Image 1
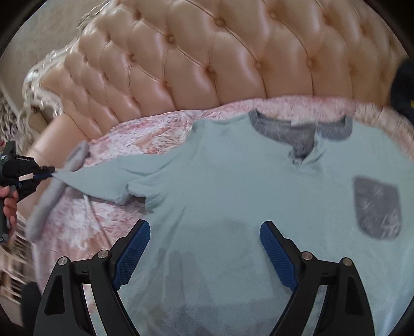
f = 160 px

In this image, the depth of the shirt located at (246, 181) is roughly 16 centimetres.
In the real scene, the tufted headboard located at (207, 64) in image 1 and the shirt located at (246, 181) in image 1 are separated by 33 centimetres, point to point.
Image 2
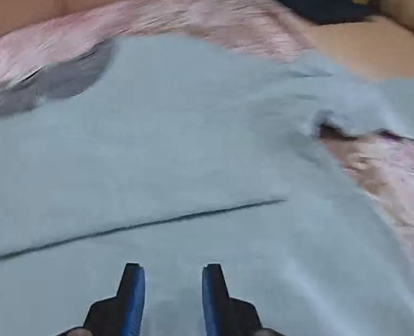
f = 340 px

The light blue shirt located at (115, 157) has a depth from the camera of 21 centimetres.
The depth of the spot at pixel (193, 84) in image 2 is 27 centimetres.
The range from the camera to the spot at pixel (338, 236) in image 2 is 19 centimetres.
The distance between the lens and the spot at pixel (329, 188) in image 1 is 12 centimetres.
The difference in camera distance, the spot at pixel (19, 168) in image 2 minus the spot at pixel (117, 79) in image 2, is -7 centimetres.
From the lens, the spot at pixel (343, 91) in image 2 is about 28 centimetres away.
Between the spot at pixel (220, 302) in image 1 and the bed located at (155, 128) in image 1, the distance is 36 centimetres.
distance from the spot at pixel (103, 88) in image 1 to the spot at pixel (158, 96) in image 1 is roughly 23 centimetres
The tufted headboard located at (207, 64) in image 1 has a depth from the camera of 33 centimetres.
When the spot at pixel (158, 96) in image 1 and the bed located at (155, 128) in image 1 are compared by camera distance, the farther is the spot at pixel (158, 96) in image 1.
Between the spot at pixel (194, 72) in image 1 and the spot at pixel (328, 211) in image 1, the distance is 41 centimetres.
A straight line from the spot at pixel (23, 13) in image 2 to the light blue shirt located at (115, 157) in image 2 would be 33 centimetres long.
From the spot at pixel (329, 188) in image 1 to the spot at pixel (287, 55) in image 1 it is 34 centimetres.
